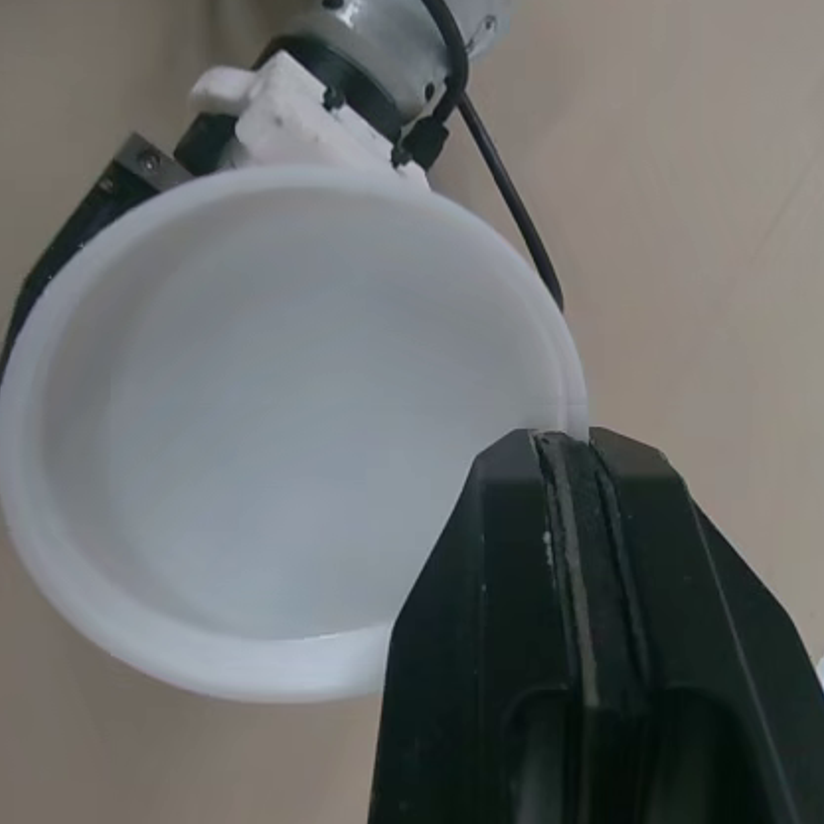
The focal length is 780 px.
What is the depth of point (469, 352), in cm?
10.4
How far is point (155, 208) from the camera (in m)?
0.087
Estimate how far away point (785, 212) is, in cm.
45.8
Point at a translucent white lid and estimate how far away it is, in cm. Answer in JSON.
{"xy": [259, 413], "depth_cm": 10.6}
